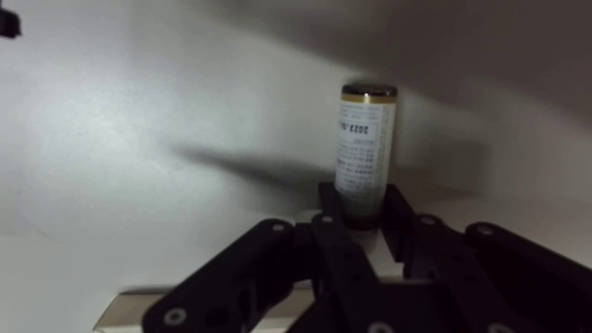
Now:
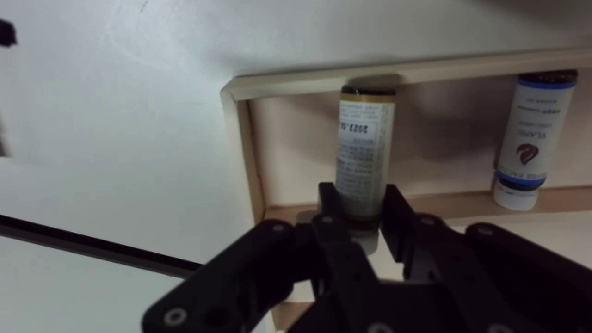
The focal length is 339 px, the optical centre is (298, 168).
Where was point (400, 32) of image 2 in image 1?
hidden
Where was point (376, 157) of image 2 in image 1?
moved
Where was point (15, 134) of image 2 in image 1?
out of view
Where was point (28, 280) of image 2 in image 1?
out of view
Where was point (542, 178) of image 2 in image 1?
out of view
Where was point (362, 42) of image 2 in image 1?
hidden
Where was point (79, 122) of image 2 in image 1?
out of view
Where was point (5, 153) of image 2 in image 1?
out of view
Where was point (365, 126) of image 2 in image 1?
moved
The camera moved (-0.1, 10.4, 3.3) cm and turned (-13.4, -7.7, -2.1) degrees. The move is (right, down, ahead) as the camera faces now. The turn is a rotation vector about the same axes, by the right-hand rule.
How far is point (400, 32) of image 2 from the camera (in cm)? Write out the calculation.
Same point in image 1: hidden, so can't triangulate
Depth ≈ 17.3 cm
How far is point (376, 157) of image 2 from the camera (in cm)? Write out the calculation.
Same point in image 1: it moved, so can't triangulate
Depth ≈ 14.6 cm
